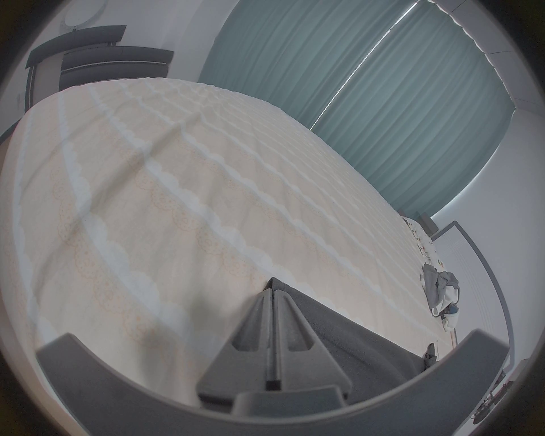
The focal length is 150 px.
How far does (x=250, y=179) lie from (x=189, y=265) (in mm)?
130

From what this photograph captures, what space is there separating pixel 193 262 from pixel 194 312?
0.114 feet

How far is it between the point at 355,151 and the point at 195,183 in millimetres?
1575

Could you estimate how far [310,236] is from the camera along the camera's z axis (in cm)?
18.2

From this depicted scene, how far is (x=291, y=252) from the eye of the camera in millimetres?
150

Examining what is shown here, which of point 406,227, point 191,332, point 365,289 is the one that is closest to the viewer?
point 191,332

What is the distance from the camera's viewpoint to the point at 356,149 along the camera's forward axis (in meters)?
1.250

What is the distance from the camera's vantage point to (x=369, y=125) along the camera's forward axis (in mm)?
1081

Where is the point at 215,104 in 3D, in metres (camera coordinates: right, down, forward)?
(-0.153, -0.306, 0.319)

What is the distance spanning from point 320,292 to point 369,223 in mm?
306

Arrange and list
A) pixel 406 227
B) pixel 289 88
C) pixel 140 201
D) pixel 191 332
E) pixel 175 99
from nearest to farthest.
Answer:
1. pixel 191 332
2. pixel 140 201
3. pixel 175 99
4. pixel 406 227
5. pixel 289 88

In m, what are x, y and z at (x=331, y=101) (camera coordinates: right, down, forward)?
(0.553, -1.092, 1.100)

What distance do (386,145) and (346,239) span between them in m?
1.508

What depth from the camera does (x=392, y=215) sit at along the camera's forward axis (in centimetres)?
76.4

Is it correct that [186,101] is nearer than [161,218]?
No

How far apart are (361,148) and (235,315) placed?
1.634 meters

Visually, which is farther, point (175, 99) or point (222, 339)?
point (175, 99)

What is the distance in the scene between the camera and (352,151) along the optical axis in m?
1.276

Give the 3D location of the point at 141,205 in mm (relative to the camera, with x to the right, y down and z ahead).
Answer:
(-106, -10, 95)

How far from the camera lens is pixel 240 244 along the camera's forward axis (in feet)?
0.413

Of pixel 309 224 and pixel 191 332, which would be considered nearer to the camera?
pixel 191 332

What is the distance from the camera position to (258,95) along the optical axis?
4.255 feet

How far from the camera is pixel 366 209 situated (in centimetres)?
42.8
